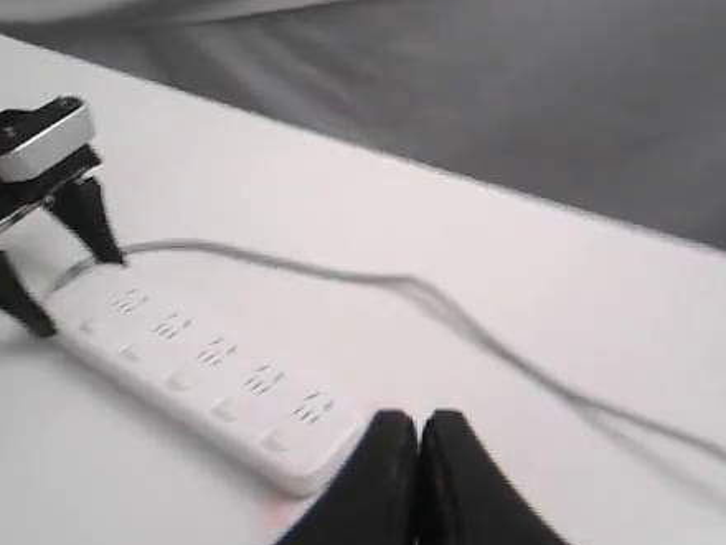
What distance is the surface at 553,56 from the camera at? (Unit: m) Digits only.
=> 1.25
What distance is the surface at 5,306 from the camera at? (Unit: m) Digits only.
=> 0.57
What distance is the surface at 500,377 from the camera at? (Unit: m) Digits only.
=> 0.59
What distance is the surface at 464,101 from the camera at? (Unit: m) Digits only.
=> 1.36
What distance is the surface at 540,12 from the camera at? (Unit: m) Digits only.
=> 1.22
